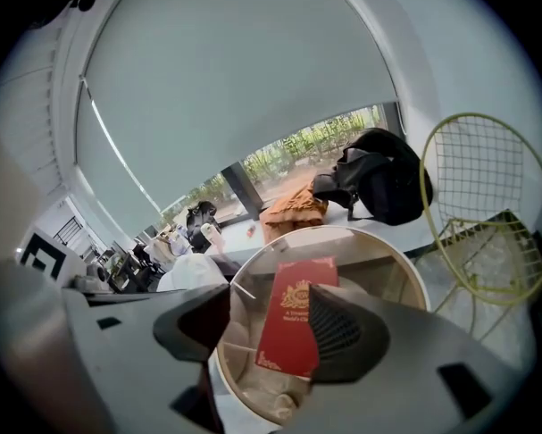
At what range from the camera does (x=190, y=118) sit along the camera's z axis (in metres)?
0.500

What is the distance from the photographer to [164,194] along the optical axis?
847mm

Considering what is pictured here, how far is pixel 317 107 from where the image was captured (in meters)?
0.414

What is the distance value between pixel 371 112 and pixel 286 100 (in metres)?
0.455

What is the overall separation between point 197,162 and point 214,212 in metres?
0.449

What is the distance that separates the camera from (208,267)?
69.3 cm

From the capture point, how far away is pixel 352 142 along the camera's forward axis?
1.366 ft

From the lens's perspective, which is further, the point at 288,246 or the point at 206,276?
the point at 206,276

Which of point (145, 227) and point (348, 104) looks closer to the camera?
point (348, 104)

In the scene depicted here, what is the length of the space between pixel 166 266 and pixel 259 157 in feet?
5.355

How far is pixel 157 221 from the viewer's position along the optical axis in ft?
3.592

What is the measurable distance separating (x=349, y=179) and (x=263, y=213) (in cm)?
50.3

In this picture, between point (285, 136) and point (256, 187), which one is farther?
point (256, 187)

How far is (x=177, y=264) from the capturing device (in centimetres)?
81.4

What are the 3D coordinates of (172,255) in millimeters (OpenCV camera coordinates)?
(-898, 357, 1032)

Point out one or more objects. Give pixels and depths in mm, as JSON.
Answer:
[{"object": "book", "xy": [296, 321], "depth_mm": 241}]

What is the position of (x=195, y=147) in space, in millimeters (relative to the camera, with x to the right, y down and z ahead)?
(-386, -361, 593)

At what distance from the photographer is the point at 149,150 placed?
63.3cm
